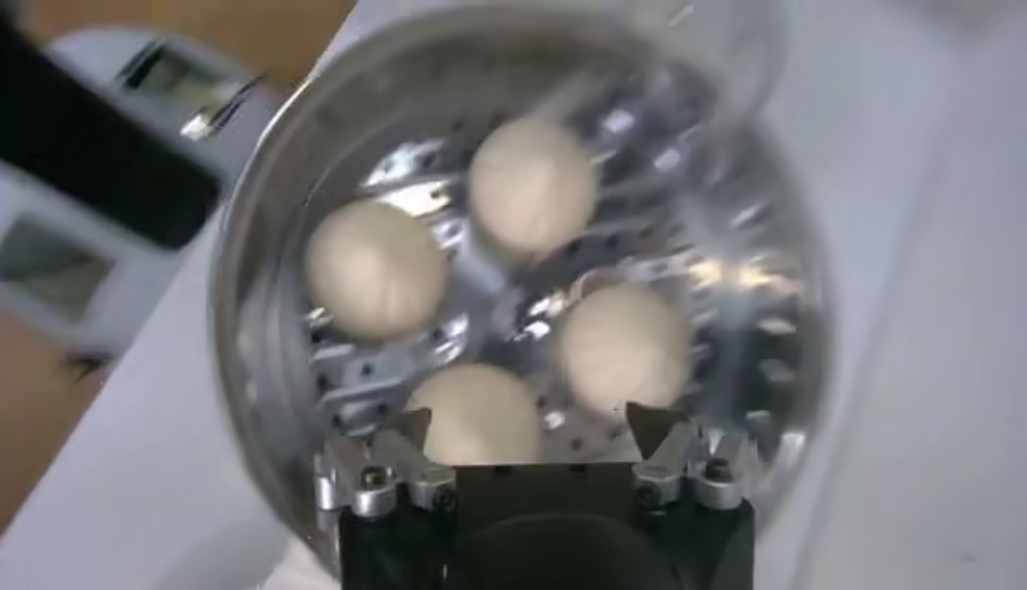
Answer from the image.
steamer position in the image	275,242
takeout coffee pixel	Not in the image
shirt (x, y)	Shirt not visible
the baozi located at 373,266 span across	71 mm
